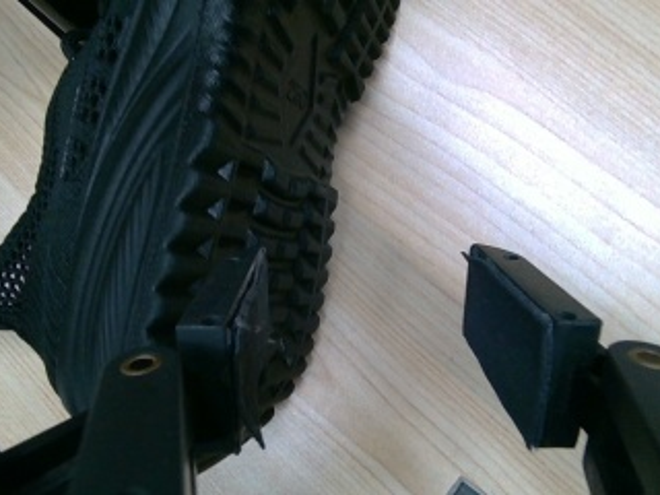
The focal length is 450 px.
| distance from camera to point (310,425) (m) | 0.171 |
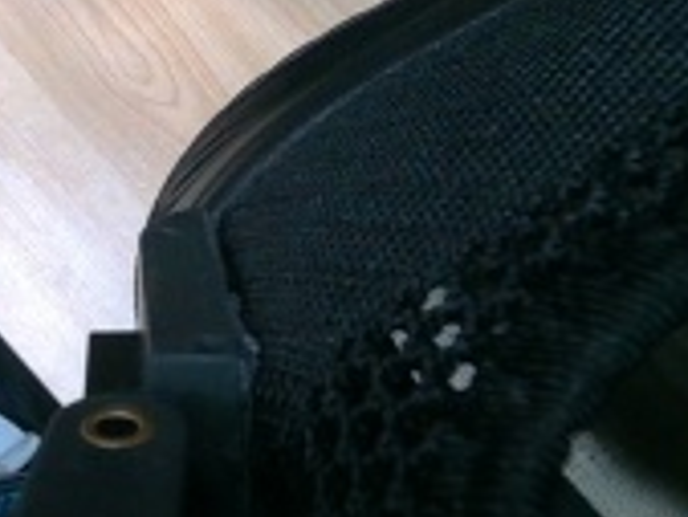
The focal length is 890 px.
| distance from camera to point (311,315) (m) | 0.084 |
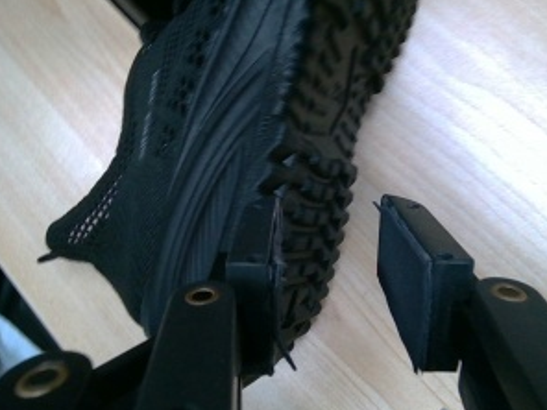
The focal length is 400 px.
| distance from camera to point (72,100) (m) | 0.232 |
